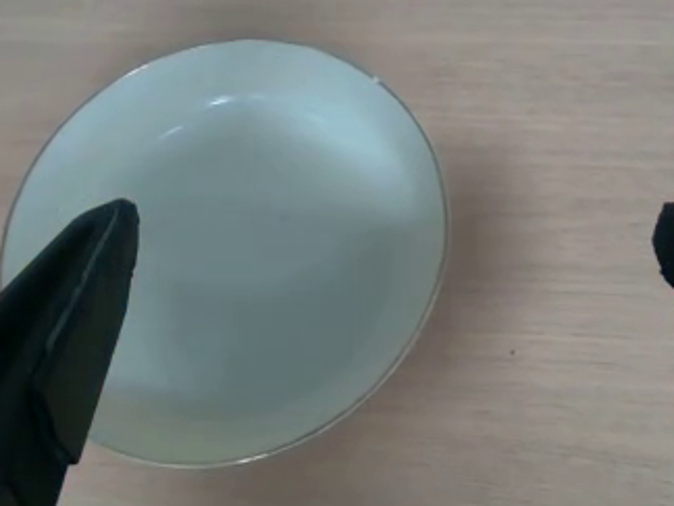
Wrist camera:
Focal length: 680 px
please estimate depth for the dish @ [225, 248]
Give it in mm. I'd estimate 259 mm.
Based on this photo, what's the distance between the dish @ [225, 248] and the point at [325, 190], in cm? It comes to 4.4 cm.
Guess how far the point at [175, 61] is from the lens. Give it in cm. It's about 26.8 cm away.
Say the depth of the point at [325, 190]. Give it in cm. It's roughly 26.0 cm from the lens.
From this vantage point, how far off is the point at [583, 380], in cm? Around 22.8 cm.
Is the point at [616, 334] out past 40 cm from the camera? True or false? false
